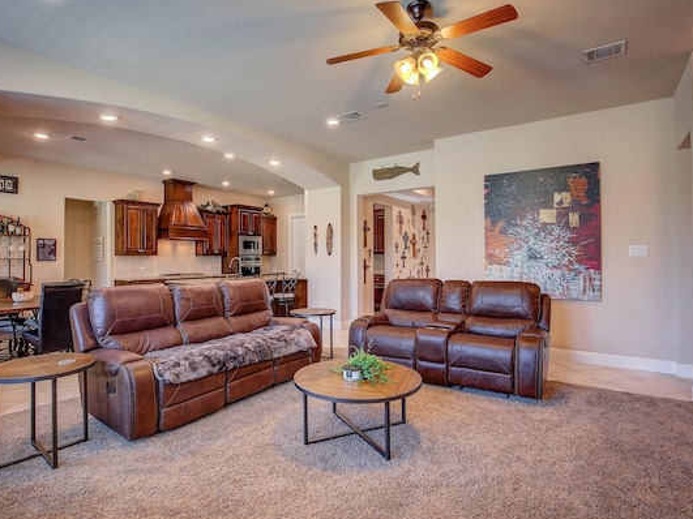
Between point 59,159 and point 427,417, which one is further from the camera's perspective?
point 59,159

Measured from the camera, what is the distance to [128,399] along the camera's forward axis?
2.54 meters

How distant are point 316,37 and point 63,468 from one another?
3.22 m

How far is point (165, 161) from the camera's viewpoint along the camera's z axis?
636cm

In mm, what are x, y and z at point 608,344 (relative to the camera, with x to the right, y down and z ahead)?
(2889, 943, 4599)

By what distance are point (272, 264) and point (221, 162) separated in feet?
13.4

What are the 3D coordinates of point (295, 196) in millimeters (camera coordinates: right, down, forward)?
(-1284, -1577, 9861)

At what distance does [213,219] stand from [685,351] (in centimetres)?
791

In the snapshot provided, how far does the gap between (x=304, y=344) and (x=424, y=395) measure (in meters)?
1.19

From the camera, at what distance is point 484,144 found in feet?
17.0

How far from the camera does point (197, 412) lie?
9.52 feet

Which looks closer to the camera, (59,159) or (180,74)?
(180,74)

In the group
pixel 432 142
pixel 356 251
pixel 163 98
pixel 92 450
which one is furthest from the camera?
pixel 356 251

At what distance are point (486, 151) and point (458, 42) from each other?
93.1 inches

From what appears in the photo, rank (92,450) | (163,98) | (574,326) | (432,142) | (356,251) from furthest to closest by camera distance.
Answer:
(356,251), (432,142), (574,326), (163,98), (92,450)

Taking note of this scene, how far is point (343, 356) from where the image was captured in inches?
190

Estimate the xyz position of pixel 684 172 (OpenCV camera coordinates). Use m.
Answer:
(3.36, -0.87, 4.16)

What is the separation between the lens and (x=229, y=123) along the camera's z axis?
4.53 m

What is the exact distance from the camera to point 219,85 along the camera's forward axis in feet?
11.9

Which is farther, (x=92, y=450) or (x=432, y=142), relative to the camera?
(x=432, y=142)

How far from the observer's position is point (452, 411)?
319 centimetres

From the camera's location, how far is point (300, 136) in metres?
5.20

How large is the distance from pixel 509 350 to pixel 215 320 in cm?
261
